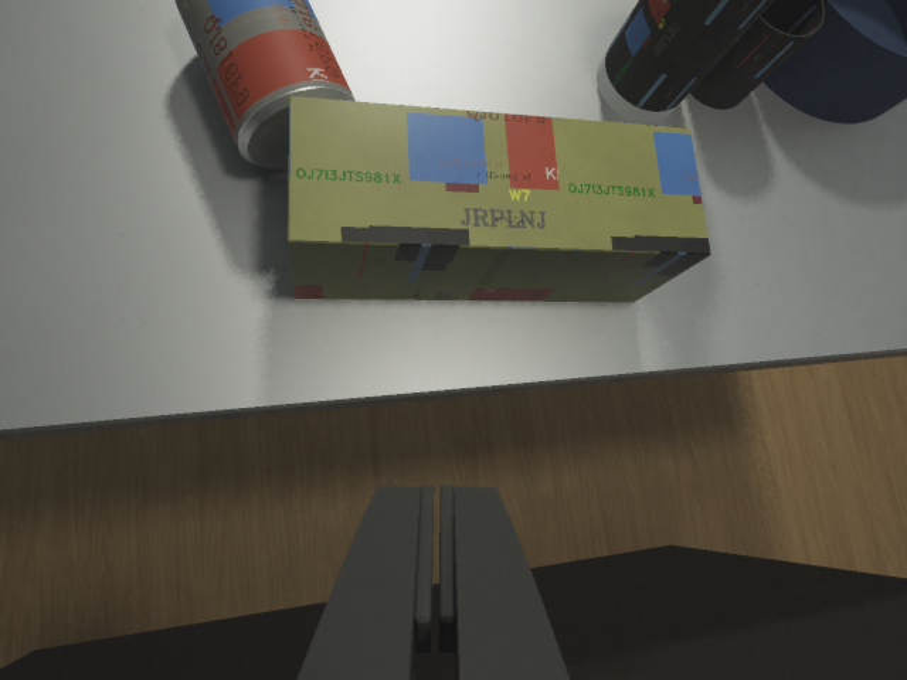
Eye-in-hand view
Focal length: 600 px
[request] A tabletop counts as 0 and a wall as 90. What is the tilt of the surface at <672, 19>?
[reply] 90°
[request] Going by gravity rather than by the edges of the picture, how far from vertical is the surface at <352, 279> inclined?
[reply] 0°
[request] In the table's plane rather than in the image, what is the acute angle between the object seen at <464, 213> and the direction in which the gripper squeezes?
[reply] 4°
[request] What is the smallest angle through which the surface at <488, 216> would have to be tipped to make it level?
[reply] 0°
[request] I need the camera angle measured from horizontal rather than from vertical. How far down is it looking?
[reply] 71°
